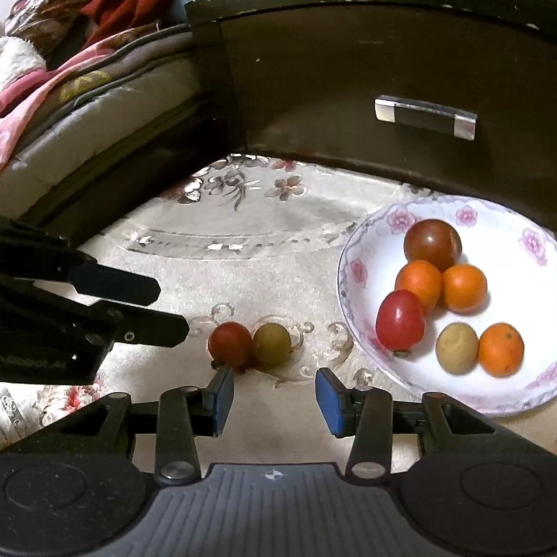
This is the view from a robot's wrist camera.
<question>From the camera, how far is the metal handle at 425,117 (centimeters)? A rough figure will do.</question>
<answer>22 cm</answer>
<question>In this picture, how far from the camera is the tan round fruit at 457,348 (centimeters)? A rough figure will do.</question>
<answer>16 cm</answer>
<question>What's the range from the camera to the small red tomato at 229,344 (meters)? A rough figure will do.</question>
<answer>0.20 m</answer>
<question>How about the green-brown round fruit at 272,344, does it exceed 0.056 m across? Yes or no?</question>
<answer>no</answer>
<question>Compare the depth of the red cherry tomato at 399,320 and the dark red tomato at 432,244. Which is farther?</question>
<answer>the dark red tomato</answer>
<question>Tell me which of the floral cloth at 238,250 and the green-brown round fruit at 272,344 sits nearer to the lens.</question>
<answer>the green-brown round fruit</answer>
